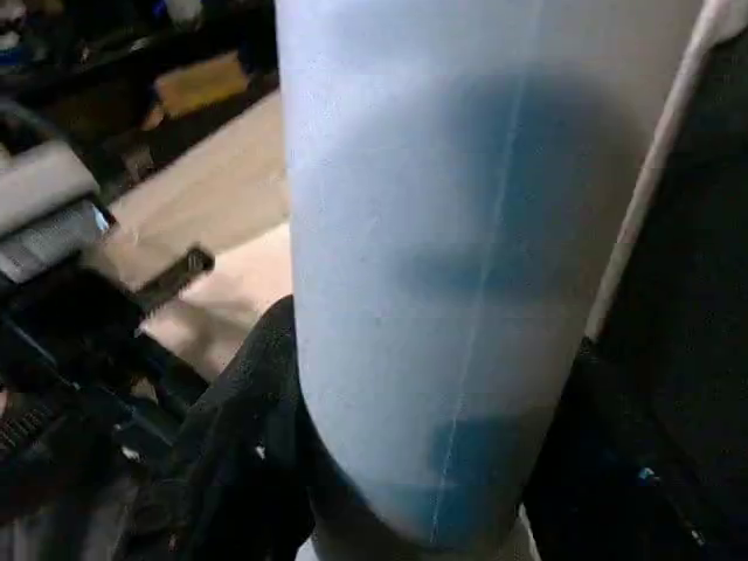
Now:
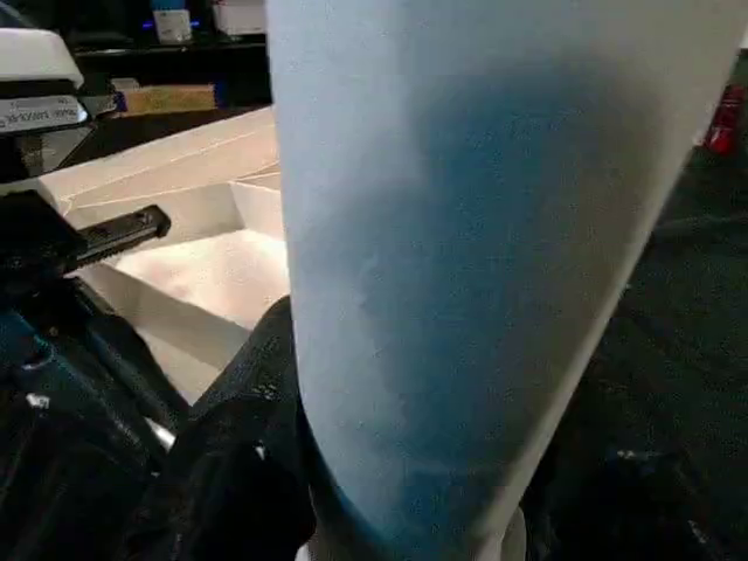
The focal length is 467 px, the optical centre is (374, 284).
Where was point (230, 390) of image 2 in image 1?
on the gripper
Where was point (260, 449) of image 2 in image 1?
on the gripper
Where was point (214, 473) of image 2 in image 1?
on the gripper
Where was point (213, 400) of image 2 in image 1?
on the gripper
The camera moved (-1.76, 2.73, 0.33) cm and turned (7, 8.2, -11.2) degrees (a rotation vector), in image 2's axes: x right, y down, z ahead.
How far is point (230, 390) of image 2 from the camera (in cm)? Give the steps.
In image 1: it moves with the camera, so can't triangulate
Depth ≈ 6.6 cm
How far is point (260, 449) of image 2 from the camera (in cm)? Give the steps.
In image 1: it moves with the camera, so can't triangulate
Depth ≈ 5.8 cm
